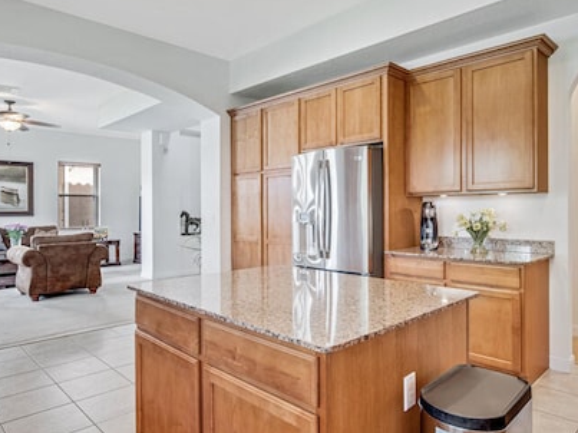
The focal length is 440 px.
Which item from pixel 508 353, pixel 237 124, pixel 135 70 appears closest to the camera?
pixel 508 353

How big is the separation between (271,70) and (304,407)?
13.1 feet

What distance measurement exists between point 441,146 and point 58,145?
8657mm

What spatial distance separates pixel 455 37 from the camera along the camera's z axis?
3546mm

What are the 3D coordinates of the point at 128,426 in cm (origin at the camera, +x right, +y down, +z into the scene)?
(-95, 125, 264)

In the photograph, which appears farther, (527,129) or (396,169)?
(396,169)

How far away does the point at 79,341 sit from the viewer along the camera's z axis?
4316 millimetres

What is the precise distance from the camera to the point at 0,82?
5.96 metres

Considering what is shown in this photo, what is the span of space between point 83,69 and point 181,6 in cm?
119

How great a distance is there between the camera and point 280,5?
3.78m

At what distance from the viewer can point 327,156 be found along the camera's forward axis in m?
3.95

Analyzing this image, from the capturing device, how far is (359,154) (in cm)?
372

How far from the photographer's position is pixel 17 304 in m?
5.96

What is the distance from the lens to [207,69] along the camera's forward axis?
196 inches

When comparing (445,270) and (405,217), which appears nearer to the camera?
(445,270)

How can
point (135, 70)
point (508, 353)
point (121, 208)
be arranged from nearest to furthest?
point (508, 353)
point (135, 70)
point (121, 208)

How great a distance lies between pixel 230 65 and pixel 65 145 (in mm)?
6095

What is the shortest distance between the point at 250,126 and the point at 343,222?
6.04ft

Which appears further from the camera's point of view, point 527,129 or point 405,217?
point 405,217

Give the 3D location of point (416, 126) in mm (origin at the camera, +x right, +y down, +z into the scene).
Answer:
(1109, -776, 3760)

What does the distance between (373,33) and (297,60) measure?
0.95 metres

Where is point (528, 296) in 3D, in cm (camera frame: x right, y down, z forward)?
(164, 55, 295)

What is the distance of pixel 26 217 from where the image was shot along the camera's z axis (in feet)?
30.2
